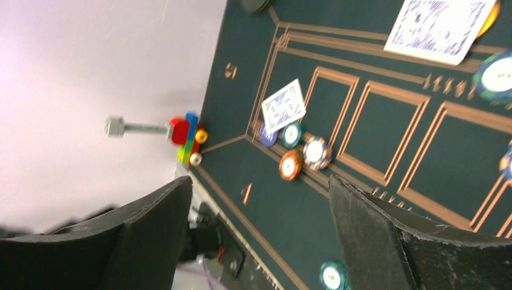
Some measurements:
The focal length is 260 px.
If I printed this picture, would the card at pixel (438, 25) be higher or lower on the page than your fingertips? higher
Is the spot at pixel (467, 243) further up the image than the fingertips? no
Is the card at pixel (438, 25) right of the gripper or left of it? right
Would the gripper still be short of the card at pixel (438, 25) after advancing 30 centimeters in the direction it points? no
